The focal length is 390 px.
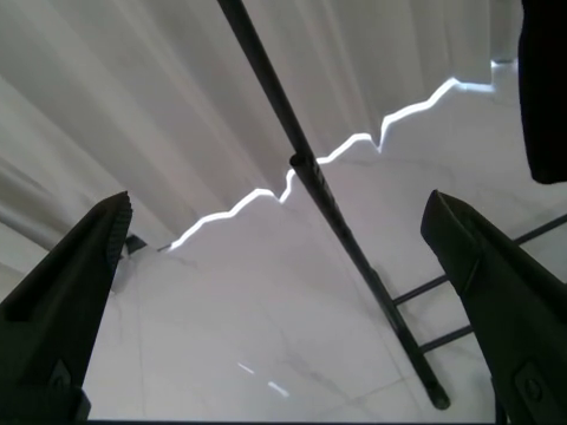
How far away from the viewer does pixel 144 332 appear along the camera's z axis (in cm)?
139.2

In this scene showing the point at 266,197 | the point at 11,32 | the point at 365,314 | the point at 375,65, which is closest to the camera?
the point at 11,32

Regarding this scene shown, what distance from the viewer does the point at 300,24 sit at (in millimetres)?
1128

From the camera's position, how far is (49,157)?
1.088 metres

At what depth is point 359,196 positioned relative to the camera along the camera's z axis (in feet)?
4.504

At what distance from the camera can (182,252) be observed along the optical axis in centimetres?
154.1

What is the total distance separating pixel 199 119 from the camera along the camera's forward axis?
121.6 cm

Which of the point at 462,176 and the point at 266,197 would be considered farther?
the point at 266,197

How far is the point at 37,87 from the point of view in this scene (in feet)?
3.171

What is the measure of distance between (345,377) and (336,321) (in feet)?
0.519

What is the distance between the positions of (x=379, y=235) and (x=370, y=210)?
10.3 cm

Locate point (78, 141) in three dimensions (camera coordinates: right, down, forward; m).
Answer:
(-0.620, -0.216, 1.108)

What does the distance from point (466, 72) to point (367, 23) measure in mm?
446

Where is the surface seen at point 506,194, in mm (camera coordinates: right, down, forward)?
(643, -53, 1180)

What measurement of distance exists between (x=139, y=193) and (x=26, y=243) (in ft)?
1.379

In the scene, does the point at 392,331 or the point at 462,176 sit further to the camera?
the point at 462,176

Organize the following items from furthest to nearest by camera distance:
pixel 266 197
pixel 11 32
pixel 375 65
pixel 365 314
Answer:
pixel 266 197 > pixel 375 65 > pixel 365 314 > pixel 11 32

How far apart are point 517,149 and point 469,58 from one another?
361mm

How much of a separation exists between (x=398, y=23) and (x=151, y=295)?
128.7cm

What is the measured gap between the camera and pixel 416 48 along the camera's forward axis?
1303 mm

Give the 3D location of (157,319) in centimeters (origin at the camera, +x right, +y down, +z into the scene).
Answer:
(-47.2, 40.1, 140.0)

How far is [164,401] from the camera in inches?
47.41

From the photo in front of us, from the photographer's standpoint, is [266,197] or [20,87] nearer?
[20,87]
